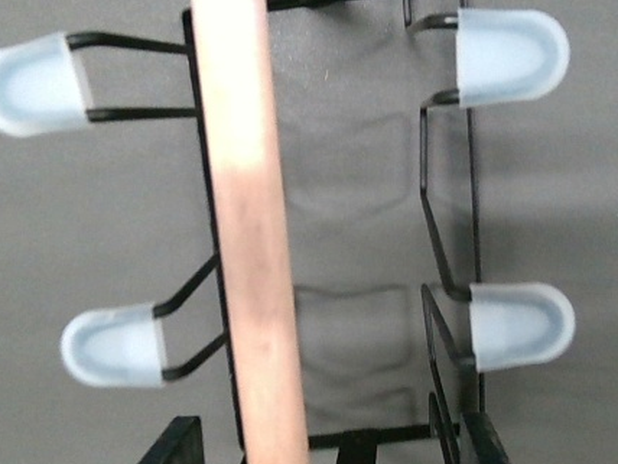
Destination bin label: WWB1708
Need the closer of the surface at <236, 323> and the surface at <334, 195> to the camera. surface at <236, 323>
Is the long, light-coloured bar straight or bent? Straight
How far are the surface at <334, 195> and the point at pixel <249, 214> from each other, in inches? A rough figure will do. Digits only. 7
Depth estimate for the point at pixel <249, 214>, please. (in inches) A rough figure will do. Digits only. 4
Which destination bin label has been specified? WWB1708
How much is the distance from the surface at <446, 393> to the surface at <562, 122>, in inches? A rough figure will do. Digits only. 6
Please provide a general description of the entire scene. A black wire rack with pale, translucent caps on its protruding prongs rests on a plain grey surface. A long, light-coloured wooden bar extends across the view over one side of the rack. Dark tips are visible along the bottom edge of the image.
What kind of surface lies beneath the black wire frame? A plain grey surface
